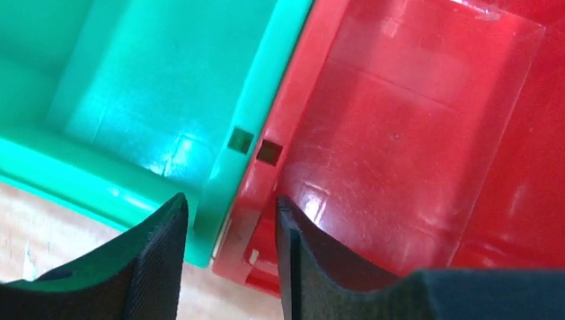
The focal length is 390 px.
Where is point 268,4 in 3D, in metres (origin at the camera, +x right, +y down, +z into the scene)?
(-0.008, -0.080, 0.197)

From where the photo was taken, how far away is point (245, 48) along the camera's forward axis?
0.197 meters

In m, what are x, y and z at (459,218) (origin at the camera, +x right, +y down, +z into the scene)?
(0.087, 0.029, 0.199)

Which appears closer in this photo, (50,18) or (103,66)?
(50,18)

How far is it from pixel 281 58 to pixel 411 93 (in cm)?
10.3

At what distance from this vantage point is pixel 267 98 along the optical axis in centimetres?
12.1

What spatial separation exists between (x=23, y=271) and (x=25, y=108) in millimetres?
88

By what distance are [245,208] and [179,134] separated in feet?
0.288

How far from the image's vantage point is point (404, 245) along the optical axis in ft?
0.655

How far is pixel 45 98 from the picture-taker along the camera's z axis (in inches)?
7.22

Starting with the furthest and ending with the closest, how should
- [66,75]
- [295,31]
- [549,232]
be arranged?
[66,75], [549,232], [295,31]

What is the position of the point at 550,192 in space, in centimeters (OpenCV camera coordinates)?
(10.5, 1.3, 16.1)

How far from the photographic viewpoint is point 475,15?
0.659 feet

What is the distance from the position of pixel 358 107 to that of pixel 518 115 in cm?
7.5

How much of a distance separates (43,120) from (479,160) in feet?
0.728

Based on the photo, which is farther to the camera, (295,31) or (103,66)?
(103,66)

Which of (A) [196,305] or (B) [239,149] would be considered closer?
(B) [239,149]

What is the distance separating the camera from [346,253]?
3.68 inches

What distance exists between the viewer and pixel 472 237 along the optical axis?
0.193 metres

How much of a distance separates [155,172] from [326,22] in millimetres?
119

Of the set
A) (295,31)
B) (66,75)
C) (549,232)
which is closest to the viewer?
(295,31)

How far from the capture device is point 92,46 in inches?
7.57

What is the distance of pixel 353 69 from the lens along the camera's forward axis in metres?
0.198
